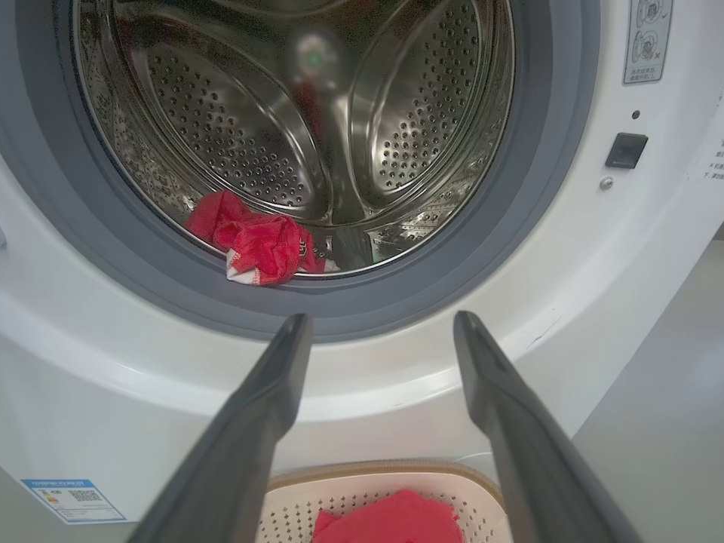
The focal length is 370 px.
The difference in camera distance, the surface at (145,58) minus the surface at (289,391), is 0.437 meters.
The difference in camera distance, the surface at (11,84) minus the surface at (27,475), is -0.166 meters.
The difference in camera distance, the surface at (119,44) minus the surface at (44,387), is 0.213 meters.
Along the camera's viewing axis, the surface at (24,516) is 0.460 meters out.
